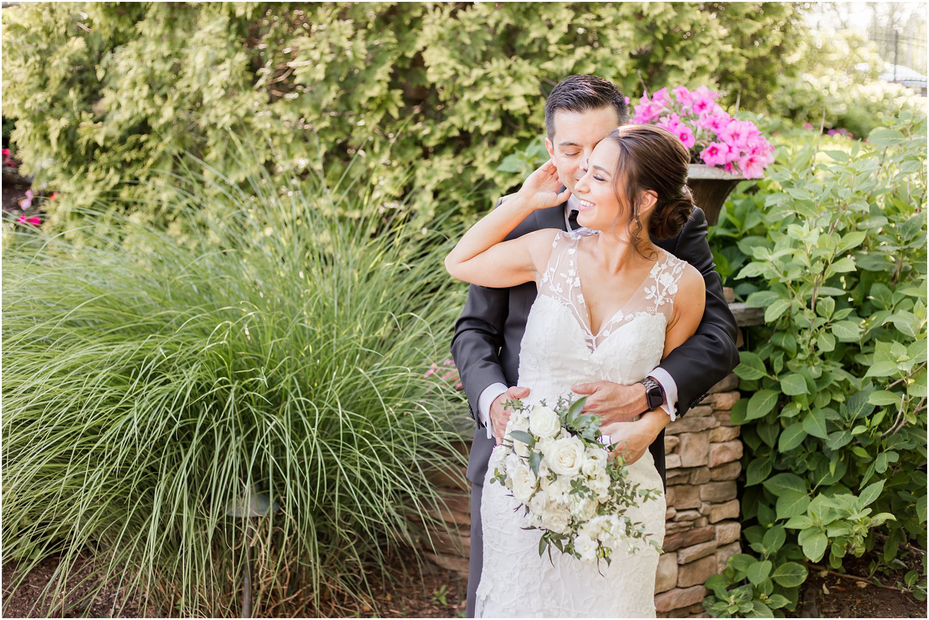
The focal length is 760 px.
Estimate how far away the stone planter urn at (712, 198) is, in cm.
345.1
